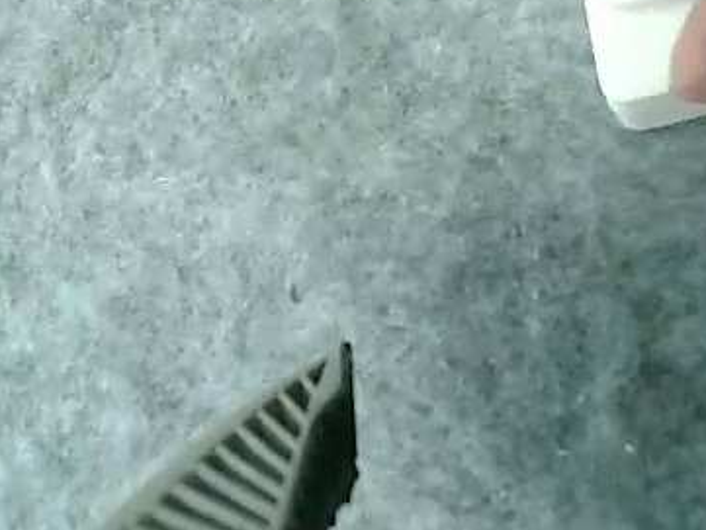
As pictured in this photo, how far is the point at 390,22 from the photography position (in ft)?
0.50

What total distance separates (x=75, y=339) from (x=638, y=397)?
0.11m

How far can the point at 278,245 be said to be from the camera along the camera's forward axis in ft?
0.52

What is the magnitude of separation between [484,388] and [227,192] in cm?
6.0

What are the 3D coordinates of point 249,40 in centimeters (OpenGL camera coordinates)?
(-1.9, 4.2, -16.5)

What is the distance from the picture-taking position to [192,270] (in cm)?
16.6

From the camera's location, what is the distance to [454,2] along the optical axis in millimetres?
148

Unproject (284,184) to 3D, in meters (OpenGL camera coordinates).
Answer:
(-0.012, 0.014, -0.159)

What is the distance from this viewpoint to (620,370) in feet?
0.43

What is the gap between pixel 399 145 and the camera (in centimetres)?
15.0

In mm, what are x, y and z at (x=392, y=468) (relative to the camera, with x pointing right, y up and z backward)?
(6, -33, -146)

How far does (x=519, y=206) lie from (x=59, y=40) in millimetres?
104

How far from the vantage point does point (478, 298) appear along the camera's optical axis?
14.2cm

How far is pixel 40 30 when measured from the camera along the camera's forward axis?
0.618ft

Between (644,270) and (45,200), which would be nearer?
(644,270)

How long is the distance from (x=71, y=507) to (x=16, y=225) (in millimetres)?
56

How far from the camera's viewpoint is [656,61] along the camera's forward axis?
0.12 meters
